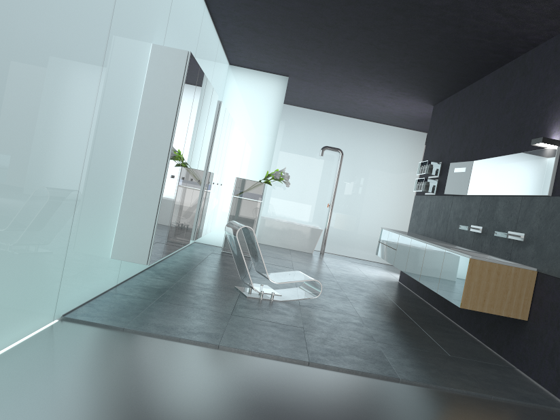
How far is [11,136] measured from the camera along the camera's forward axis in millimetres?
3496

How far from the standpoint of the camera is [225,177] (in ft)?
41.5

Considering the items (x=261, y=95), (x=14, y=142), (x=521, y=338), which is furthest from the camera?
(x=261, y=95)

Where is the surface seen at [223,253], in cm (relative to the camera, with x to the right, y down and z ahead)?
(-107, 84, 1162)

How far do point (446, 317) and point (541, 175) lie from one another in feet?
10.4

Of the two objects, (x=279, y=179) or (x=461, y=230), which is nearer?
(x=461, y=230)

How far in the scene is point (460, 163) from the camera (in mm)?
9521

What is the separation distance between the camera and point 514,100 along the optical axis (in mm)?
7867

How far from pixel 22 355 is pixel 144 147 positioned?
2691mm

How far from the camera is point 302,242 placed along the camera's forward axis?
15333 mm

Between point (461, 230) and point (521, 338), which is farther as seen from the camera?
point (461, 230)

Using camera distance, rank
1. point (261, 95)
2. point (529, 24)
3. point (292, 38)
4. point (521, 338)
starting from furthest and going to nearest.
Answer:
point (261, 95)
point (292, 38)
point (529, 24)
point (521, 338)

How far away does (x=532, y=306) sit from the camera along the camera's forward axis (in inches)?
245

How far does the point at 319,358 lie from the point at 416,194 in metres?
7.92

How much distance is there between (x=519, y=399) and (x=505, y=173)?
3363 mm

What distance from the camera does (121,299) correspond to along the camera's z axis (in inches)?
239

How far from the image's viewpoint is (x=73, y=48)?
4144 mm

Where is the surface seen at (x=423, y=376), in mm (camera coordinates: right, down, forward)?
(1262, 1465, 5274)

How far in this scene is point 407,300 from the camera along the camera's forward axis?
9970 mm

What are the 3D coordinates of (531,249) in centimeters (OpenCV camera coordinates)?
(274, 43, 645)

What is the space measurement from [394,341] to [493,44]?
13.4 feet

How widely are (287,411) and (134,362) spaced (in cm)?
116

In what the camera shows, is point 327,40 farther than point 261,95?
No
